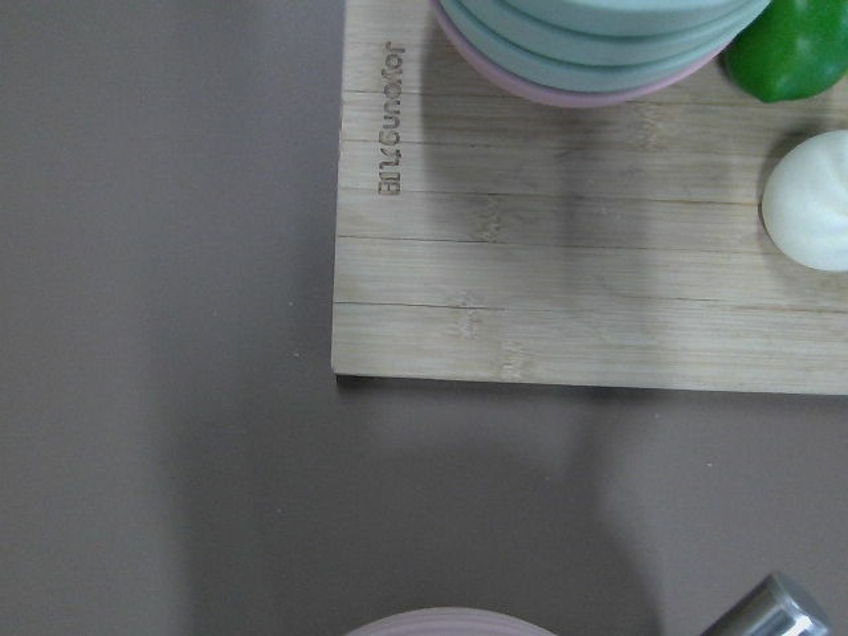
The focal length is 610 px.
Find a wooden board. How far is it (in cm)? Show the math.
Location: (554, 245)
Edges: (339, 185), (757, 203)
Size in pixels = sqrt((757 - 339)**2 + (203 - 185)**2) = 418 px
Actual size ~ 19.4 cm
Depth = focal length * actual size / size in pixels = 610 * 19.4 / 418 = 28.3 cm
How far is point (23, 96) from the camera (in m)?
0.30
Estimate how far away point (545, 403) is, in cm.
29.5
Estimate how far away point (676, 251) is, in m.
0.28
